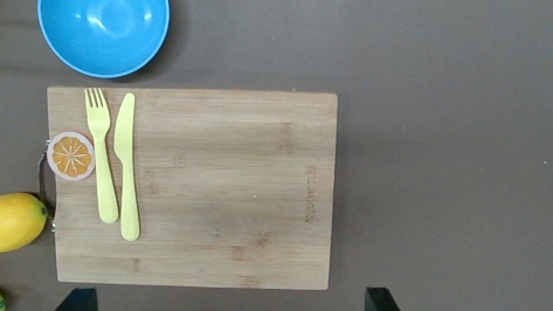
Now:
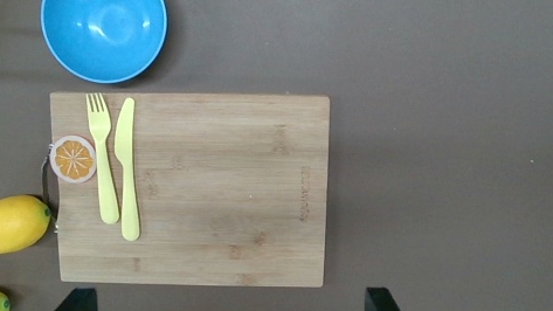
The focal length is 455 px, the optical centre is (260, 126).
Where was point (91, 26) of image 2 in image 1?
[90, 18]
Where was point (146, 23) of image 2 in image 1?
[148, 16]
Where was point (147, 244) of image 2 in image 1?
[148, 245]
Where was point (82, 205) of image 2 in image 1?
[80, 203]
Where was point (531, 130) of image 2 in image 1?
[545, 130]
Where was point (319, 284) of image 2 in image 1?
[324, 287]
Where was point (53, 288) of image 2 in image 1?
[50, 288]
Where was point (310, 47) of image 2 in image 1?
[318, 42]
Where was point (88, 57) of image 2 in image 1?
[87, 51]
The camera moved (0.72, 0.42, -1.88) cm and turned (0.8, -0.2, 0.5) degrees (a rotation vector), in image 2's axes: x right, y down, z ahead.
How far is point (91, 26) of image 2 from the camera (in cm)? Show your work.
Same point in image 1: (90, 18)
Lens distortion: small
Without the rotation = (90, 18) rotated by (-0.8, 0.2, -0.5) degrees = (91, 26)
Shift in x = 91 − 91 = 0 px, too small to triangulate
Depth ≈ 51.6 cm
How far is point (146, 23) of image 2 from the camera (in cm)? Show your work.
Same point in image 1: (148, 16)
Lens distortion: small
Without the rotation = (148, 16) rotated by (-0.8, 0.2, -0.5) degrees = (149, 24)
Shift in x = 149 − 146 = 3 px, too small to triangulate
Depth ≈ 51.6 cm
